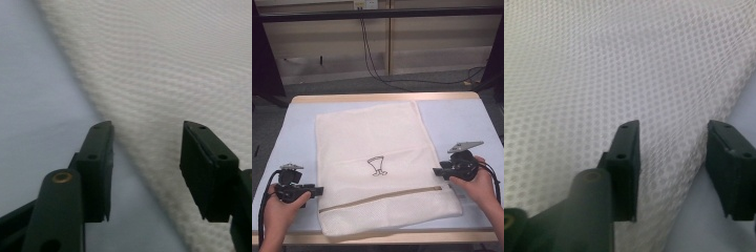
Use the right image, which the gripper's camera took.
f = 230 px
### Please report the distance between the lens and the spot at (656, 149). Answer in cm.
Roughly 9.6 centimeters.

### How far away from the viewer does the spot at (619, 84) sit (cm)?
Roughly 12.5 centimeters.

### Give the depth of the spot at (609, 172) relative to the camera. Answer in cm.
Roughly 7.2 centimeters.

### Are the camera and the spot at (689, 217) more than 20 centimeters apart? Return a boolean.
False

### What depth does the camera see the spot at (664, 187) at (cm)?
Roughly 8.6 centimeters.

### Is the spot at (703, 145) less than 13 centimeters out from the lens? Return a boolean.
True

